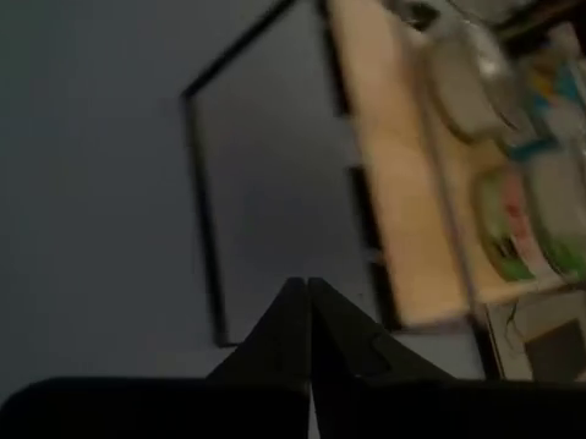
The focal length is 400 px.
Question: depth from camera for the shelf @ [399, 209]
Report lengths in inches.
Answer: Around 8.0 inches

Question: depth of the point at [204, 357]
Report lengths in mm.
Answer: Around 265 millimetres

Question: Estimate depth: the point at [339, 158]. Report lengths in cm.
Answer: Around 43.2 centimetres

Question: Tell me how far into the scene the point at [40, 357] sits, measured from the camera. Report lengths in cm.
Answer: Around 20.0 centimetres

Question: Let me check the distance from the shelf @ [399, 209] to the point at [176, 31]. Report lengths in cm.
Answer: Around 24.4 centimetres

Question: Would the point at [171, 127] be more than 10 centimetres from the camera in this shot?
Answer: Yes

